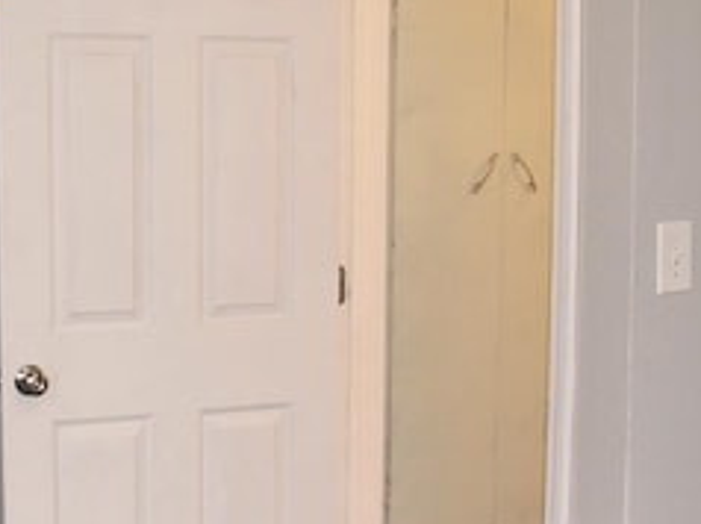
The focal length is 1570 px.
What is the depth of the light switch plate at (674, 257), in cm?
275.8
